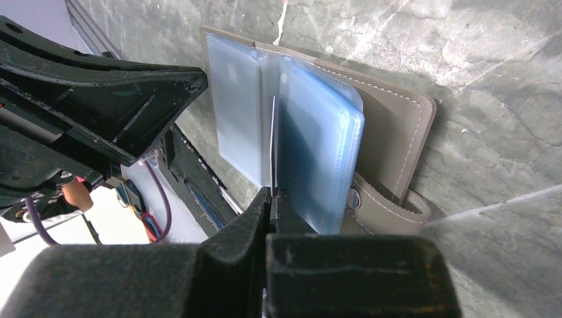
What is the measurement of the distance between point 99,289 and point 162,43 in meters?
0.28

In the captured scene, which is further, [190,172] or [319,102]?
[190,172]

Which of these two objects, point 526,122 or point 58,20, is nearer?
point 526,122

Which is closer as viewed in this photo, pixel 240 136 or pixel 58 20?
pixel 240 136

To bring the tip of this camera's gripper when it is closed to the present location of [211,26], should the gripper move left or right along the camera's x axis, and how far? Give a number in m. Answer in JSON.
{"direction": "left", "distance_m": 0.045}

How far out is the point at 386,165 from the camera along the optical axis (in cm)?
12.3

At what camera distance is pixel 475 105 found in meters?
0.10

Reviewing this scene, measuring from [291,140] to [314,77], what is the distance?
0.123ft

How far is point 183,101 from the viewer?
0.21 m

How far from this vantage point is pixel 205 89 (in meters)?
0.24

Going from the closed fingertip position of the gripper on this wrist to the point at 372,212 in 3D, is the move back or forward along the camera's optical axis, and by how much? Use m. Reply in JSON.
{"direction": "back", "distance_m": 0.021}

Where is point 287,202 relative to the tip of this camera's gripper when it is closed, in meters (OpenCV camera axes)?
(0.006, 0.000, -0.031)

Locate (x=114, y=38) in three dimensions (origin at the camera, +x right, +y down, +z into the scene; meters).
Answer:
(-0.230, -0.159, 0.381)

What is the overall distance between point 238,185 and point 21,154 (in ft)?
0.48

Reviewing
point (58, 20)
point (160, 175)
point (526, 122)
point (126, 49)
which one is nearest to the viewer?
point (526, 122)

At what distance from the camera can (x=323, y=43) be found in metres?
0.13

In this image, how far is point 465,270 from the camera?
12.0 cm

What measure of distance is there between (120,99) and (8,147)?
6.3 cm

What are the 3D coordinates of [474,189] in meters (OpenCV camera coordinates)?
(0.069, 0.012, 0.105)

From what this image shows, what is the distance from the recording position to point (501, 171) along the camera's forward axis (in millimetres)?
96

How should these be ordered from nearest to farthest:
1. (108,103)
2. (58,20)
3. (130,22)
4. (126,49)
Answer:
(108,103)
(130,22)
(126,49)
(58,20)

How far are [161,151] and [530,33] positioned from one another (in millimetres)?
367

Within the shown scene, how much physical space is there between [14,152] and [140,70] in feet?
0.28

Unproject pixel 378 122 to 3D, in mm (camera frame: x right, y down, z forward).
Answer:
(38, -14, 119)

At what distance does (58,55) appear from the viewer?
17.2 cm

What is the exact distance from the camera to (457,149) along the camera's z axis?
10.4cm

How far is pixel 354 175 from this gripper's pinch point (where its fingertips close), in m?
0.04
